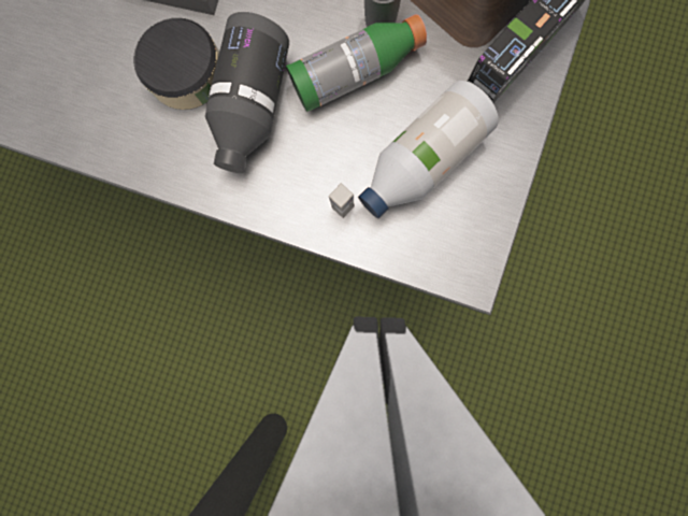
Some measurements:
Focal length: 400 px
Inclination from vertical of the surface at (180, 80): 90°
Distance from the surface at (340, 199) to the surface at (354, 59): 13.9 centimeters
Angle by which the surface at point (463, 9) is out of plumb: 0°
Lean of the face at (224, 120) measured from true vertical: 55°
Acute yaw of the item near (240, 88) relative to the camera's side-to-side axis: 79°
